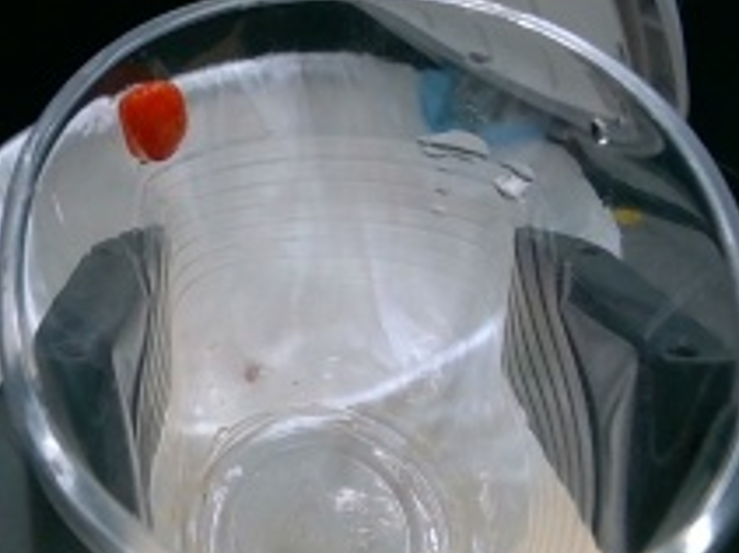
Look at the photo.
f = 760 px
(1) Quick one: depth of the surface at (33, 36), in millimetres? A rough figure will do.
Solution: Its depth is about 1063 mm.
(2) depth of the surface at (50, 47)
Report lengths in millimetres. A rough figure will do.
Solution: 1085 mm or so.
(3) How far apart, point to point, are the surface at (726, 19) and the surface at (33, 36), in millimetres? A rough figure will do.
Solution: The distance is about 1260 mm.
